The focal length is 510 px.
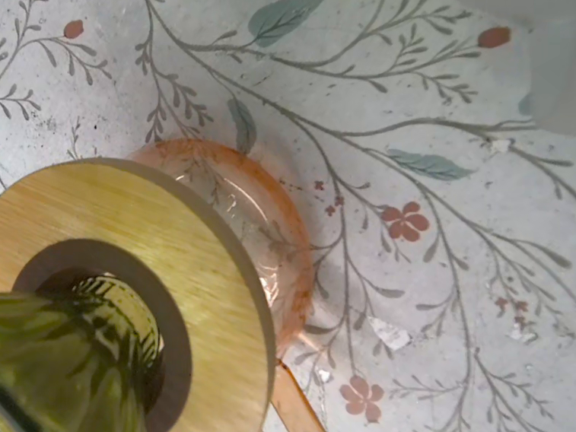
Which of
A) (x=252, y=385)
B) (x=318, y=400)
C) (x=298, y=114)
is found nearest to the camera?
(x=252, y=385)

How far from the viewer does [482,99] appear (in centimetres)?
20.5

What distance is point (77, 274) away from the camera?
135 millimetres

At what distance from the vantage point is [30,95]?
232 millimetres

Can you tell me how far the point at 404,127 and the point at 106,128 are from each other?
0.128 metres

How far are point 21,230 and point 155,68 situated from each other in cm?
10.9

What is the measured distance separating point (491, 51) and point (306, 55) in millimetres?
62

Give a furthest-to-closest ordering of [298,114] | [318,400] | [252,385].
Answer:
[318,400] → [298,114] → [252,385]

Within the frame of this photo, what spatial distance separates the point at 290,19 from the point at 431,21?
5.0 centimetres

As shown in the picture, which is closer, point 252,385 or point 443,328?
point 252,385

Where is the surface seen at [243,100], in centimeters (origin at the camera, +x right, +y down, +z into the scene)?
(-2.0, -4.6, 21.7)

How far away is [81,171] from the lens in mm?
128

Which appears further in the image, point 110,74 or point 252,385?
point 110,74

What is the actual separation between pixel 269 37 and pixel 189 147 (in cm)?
5.3

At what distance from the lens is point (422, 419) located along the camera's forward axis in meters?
0.234

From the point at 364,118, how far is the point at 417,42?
0.100ft

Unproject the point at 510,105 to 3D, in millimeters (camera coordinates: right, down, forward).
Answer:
(73, -37, 204)

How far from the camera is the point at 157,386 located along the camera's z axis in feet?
0.447

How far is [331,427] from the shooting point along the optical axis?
242 mm

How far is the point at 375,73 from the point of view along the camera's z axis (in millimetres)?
208

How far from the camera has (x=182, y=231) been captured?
12.7 cm

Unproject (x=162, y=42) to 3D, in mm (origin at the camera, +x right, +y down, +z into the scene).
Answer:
(-55, -72, 217)
